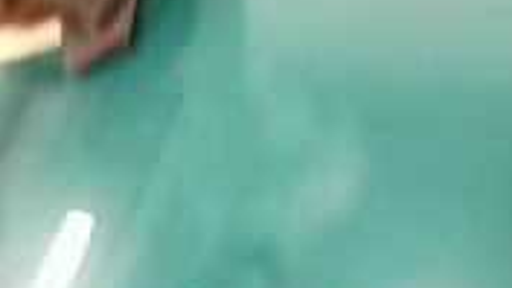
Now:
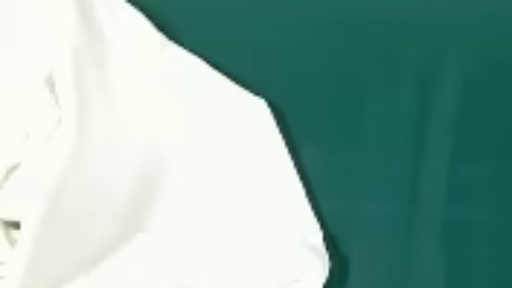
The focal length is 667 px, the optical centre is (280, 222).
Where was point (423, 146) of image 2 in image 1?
out of view
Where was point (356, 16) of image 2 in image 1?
out of view
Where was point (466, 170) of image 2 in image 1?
out of view
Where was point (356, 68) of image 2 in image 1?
out of view
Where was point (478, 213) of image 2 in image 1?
out of view
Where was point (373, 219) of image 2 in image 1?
out of view
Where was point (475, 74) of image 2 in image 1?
out of view
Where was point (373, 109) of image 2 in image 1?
out of view
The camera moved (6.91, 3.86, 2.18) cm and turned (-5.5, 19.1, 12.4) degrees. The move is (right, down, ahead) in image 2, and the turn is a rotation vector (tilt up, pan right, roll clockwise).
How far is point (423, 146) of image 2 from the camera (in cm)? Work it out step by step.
In image 1: out of view, so can't triangulate
Depth by eye ≈ 36.2 cm
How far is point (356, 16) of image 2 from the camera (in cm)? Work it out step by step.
In image 1: out of view, so can't triangulate
Depth by eye ≈ 38.6 cm
